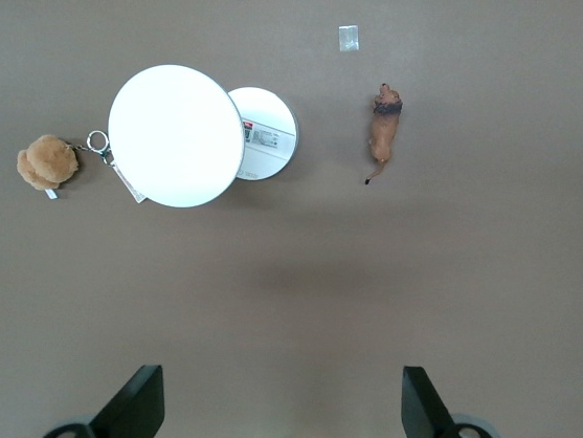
Prompt: Based on this photo, what's the distance between the surface at [53, 16] and the surface at [19, 61] in millimetres?
Response: 79 mm

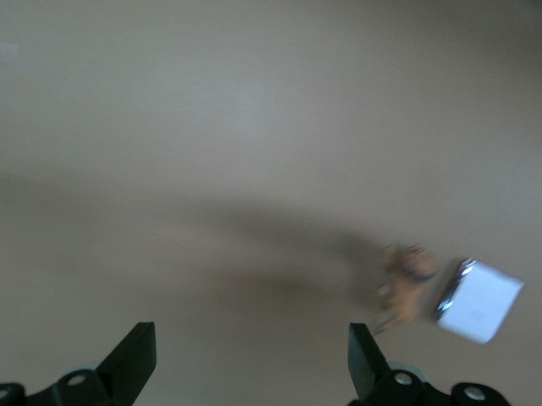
Prompt: Based on this photo, what's the distance between the surface at [119, 298] and the surface at [448, 174] in millimetres?
Response: 420 mm

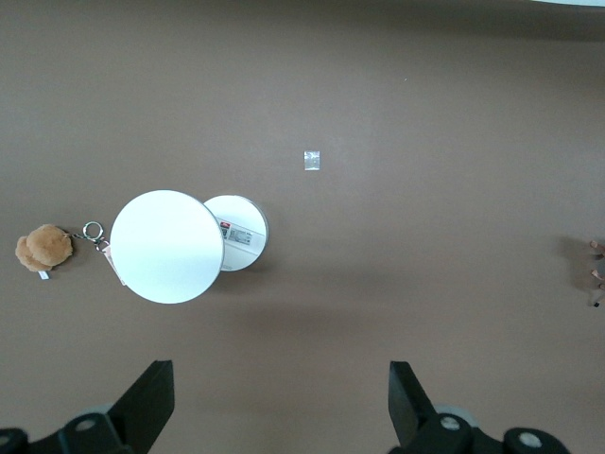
Prompt: Based on this photo, what's the distance between the surface at [177, 154] and the surface at [567, 416] in millimetres?
Response: 795 mm

